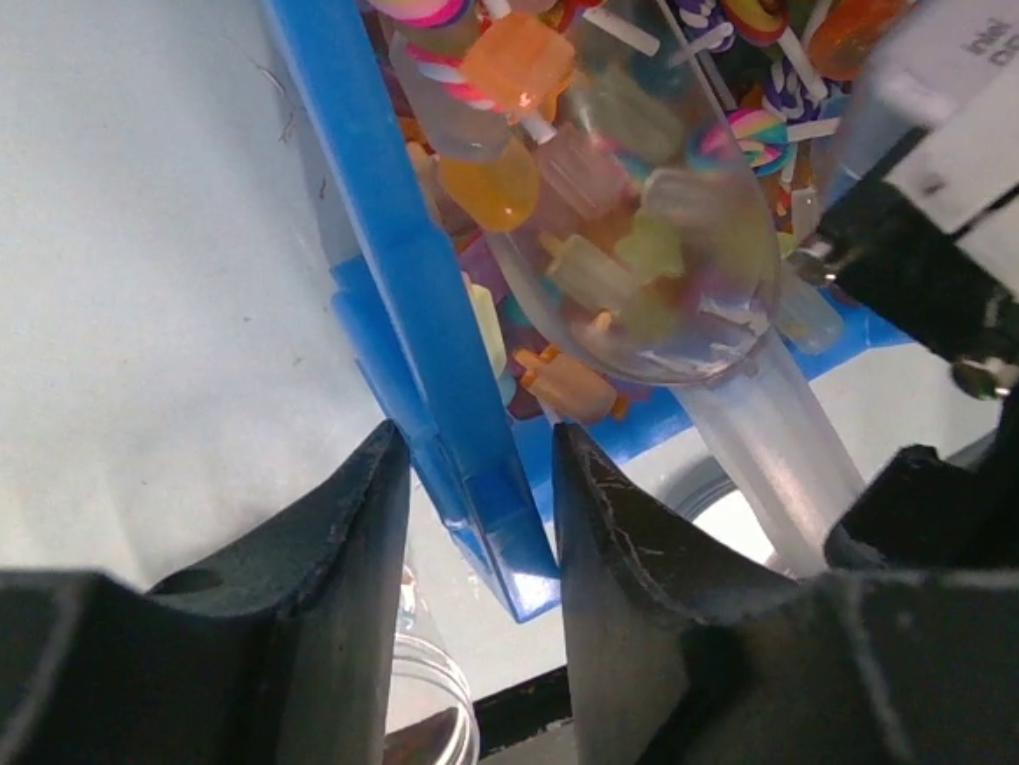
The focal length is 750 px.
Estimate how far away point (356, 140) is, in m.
0.096
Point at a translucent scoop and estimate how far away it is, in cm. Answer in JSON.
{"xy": [639, 265], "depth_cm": 15.6}
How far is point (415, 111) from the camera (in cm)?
13.5
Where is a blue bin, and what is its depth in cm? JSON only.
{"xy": [480, 457], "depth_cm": 12.1}
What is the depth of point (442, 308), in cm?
10.9
